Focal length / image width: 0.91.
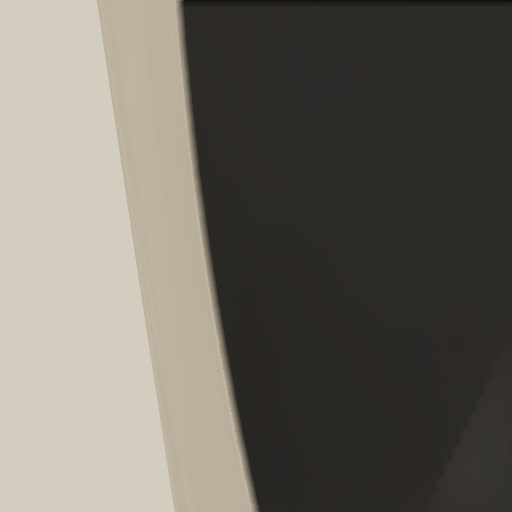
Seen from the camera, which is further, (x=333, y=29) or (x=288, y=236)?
(x=288, y=236)

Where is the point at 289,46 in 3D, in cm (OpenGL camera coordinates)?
(1.2, 7.4, -16.5)

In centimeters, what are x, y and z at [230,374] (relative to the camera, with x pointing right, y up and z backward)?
(-2.1, -10.0, -39.6)

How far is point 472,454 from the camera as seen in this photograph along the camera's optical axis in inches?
3.95

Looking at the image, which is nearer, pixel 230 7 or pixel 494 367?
pixel 494 367

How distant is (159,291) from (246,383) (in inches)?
10.85

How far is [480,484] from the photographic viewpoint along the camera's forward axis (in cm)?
9.9

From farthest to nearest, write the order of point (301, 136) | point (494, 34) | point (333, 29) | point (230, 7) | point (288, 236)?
1. point (230, 7)
2. point (288, 236)
3. point (301, 136)
4. point (333, 29)
5. point (494, 34)

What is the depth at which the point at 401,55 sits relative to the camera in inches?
4.08

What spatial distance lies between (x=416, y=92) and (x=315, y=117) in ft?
0.181

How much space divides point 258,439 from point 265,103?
0.225 meters

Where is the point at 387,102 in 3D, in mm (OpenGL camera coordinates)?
(31, 36, -112)

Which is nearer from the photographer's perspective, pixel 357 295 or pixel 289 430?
pixel 357 295

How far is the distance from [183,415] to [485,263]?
0.063 metres

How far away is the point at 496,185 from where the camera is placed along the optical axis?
0.272ft

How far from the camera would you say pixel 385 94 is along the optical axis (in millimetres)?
112

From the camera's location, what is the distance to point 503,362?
8.7cm

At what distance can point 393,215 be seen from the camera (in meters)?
0.116

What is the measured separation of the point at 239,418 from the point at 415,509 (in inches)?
10.66

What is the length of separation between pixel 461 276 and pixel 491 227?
14 mm

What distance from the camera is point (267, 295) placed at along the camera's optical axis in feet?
0.797

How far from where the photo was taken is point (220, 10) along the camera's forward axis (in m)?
0.250

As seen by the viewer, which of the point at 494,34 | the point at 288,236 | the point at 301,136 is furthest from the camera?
the point at 288,236
